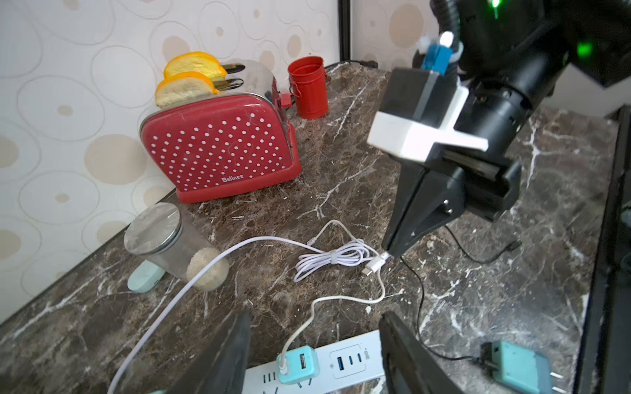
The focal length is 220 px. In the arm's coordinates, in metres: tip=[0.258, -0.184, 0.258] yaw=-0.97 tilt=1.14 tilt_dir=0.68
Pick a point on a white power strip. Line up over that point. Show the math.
White power strip: at (349, 360)
Spot straight below the gripper: (346, 361)
Error right in the image ≈ 0.003 m
Error up in the image ≈ 0.001 m
Image right, in the arm's axes = (cos(yaw), sin(yaw)) = (cos(-0.97), sin(-0.97)) = (0.565, -0.825)
Image up, in the arm's axes = (-sin(yaw), cos(yaw)) = (0.825, 0.565)
Move = error right * image right + error up * image up = 0.003 * (0.565, -0.825) + 0.001 * (0.825, 0.565) = (0.003, -0.002) m
New position = tip + move = (0.258, -0.184) + (0.003, -0.002) = (0.261, -0.186) m
Distance to move = sqrt(0.003^2 + (-0.002)^2) = 0.004 m
Already lined up (within 0.02 m)? 0.004 < 0.02, so yes
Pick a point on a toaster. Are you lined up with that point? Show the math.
Toaster: at (220, 141)
Spot straight below the gripper: (346, 361)
Error right in the image ≈ -0.185 m
Error up in the image ≈ 0.295 m
Image right, in the arm's axes = (cos(yaw), sin(yaw)) = (cos(-0.97), sin(-0.97)) = (0.565, -0.825)
Image up, in the arm's axes = (-sin(yaw), cos(yaw)) = (0.825, 0.565)
Move = error right * image right + error up * image up = -0.185 * (0.565, -0.825) + 0.295 * (0.825, 0.565) = (0.139, 0.319) m
New position = tip + move = (0.258, -0.184) + (0.139, 0.319) = (0.397, 0.135) m
Distance to move = sqrt(0.139^2 + 0.319^2) = 0.348 m
Lined up (within 0.02 m)? 0.348 >= 0.02, so no
